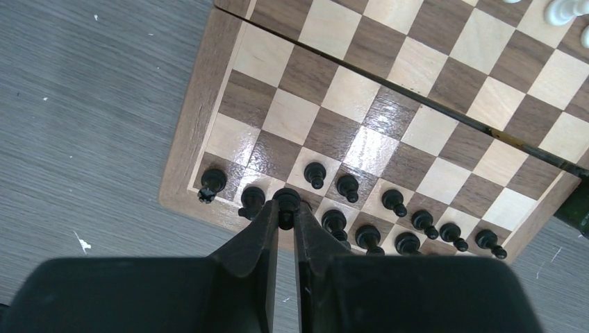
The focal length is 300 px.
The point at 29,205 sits 9.8 inches from the camera.
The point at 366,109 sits 7.9 inches from the camera.
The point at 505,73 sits 7.6 inches from the camera.
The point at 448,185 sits 8.7 inches from the camera.
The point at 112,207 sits 9.9 inches from the camera.
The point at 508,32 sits 7.2 inches from the camera.
